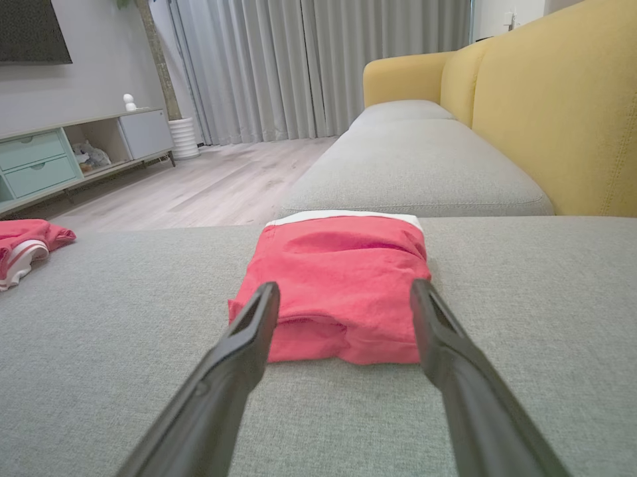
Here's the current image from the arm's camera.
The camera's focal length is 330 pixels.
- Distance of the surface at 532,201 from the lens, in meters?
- about 0.58 m
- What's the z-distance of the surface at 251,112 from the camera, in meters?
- about 3.83 m
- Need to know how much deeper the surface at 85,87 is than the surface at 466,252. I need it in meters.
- about 2.30 m
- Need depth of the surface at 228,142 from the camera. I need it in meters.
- about 4.02 m
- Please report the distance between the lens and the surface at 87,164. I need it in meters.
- about 2.45 m
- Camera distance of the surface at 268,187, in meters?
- about 2.11 m
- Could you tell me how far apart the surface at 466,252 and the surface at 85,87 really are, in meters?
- about 3.21 m
